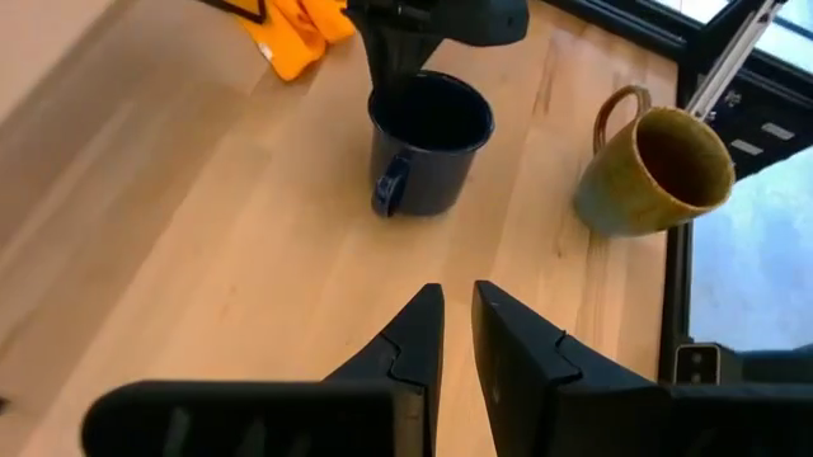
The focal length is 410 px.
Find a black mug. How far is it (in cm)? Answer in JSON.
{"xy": [433, 119], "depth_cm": 35.4}
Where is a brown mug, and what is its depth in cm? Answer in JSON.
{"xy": [648, 194], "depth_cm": 33.7}
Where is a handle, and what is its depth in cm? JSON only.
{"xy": [388, 191], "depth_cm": 32.9}
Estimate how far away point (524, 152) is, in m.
0.456
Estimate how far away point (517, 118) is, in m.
0.471
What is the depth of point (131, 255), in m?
0.329
